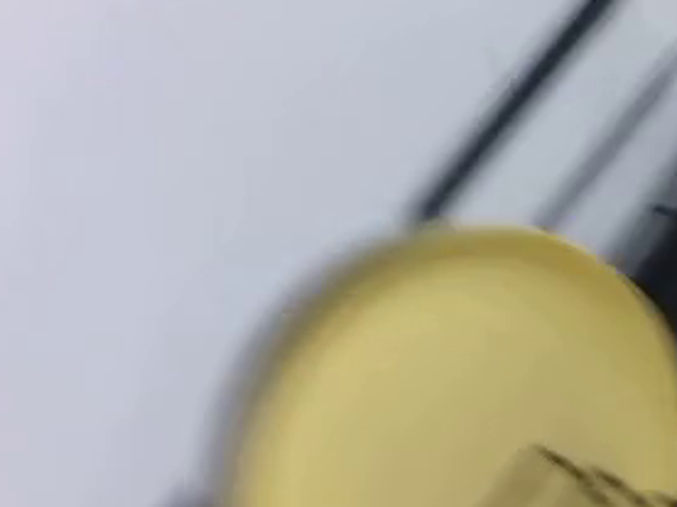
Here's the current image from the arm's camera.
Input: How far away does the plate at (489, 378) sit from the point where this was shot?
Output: ~52.8cm
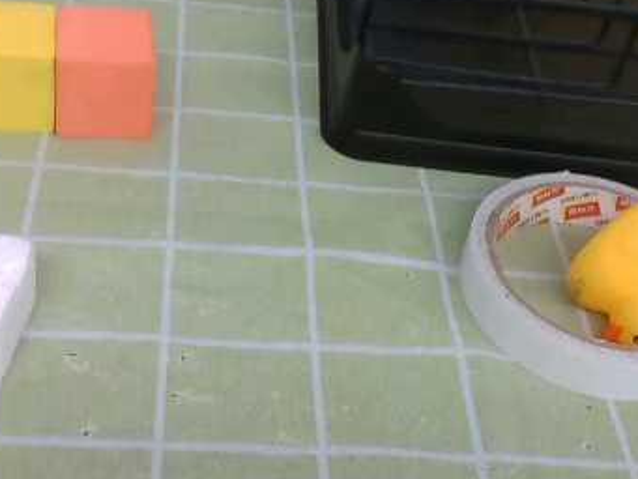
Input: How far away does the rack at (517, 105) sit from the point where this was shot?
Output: ~45.4cm
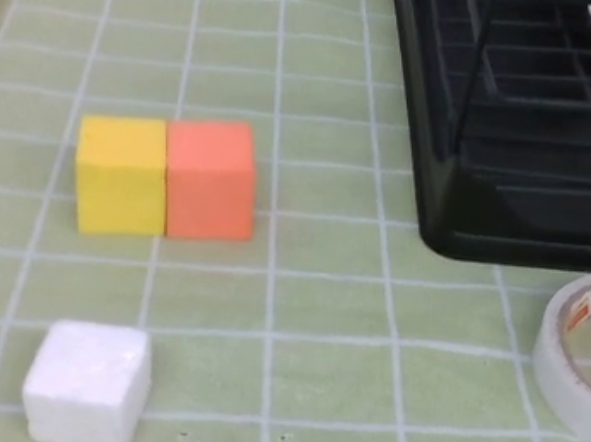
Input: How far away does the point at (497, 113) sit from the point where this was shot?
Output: ~51.6cm
